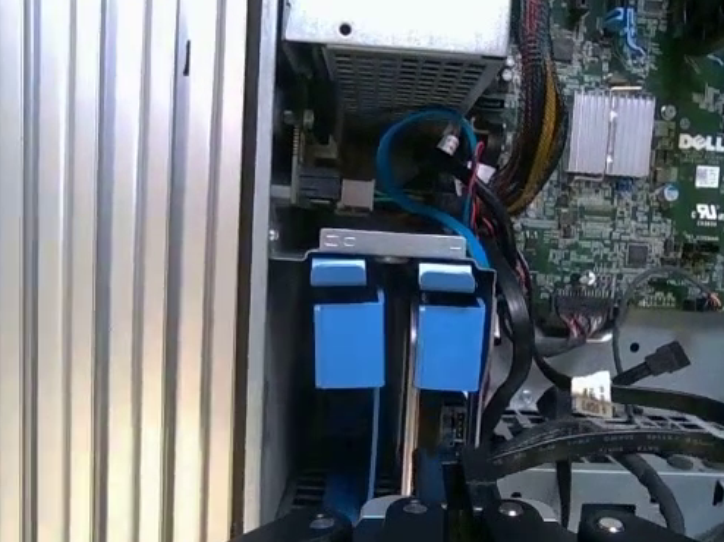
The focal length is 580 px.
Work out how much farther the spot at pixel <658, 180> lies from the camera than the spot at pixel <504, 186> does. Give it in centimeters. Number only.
5.3
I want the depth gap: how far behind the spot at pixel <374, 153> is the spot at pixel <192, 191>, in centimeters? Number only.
6.1
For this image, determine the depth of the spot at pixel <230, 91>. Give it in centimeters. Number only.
32.5
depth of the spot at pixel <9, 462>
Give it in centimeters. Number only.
33.4
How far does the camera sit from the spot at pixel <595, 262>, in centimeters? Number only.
30.8
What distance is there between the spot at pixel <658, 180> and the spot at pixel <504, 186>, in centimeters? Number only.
11.1
